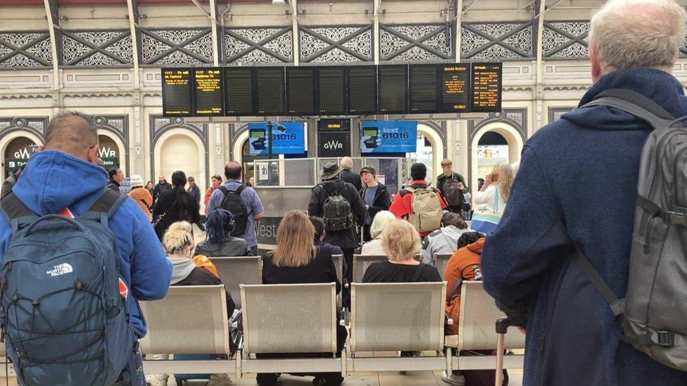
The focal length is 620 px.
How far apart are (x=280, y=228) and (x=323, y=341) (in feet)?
2.87

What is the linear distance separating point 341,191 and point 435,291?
283 cm

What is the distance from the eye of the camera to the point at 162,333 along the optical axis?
3.67 meters

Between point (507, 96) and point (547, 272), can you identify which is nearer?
point (547, 272)

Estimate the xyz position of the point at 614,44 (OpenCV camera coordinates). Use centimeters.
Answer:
(63, -34, 143)

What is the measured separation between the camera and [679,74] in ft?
61.2

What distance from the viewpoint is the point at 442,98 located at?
11.1 meters

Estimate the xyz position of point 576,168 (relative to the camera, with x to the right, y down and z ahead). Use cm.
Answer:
(52, -6, 139)

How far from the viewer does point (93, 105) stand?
1898 cm

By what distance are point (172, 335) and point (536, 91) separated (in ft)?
56.4

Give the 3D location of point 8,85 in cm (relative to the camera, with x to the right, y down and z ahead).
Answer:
(-1018, -327, 1881)

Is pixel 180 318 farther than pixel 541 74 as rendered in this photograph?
No

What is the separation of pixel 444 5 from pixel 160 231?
46.1ft

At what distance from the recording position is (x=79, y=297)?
1.84m

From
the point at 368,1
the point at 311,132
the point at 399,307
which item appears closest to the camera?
the point at 399,307

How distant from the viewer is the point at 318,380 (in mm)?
3998

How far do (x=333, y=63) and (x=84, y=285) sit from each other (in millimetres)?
17370

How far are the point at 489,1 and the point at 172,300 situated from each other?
17.4 m

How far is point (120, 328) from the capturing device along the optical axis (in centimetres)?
199

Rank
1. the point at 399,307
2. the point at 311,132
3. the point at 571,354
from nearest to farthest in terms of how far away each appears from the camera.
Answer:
the point at 571,354, the point at 399,307, the point at 311,132

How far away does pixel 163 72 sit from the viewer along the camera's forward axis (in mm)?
11047

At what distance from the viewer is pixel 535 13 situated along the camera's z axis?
61.4 ft

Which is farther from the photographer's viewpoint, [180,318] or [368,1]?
[368,1]
